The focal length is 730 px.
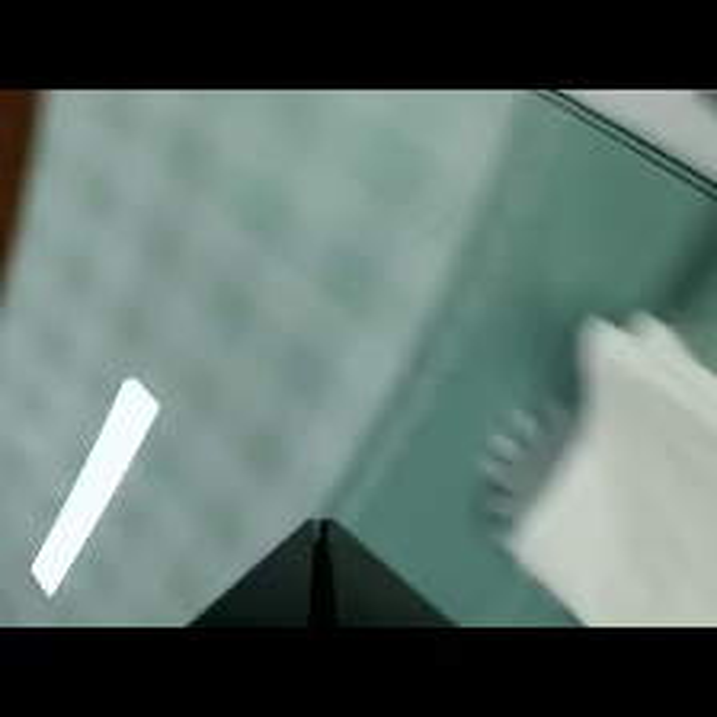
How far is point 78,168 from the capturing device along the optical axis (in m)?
0.62

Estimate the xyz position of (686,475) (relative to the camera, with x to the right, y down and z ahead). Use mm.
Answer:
(215, 44, 421)

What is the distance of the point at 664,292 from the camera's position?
419 millimetres

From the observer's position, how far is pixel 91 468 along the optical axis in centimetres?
67.0

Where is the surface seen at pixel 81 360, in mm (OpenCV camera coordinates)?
(-205, -34, 655)

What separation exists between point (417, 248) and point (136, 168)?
0.25 metres

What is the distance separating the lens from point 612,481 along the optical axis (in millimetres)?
441

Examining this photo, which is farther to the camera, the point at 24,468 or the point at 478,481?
the point at 24,468

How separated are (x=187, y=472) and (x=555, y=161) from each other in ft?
1.19

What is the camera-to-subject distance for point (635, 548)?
17.25 inches

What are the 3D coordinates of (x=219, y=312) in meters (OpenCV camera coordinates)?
(-0.071, -0.067, 0.566)

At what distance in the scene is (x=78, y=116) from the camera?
0.62 meters

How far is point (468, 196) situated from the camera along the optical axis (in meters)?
0.47

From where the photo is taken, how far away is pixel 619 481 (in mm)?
439

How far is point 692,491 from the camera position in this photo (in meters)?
0.42

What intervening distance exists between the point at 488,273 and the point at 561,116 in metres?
0.10

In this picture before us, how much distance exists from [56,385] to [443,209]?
0.40 metres

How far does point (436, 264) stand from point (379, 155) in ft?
0.28

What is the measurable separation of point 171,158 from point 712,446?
42.8 cm

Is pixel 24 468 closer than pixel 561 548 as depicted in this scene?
No
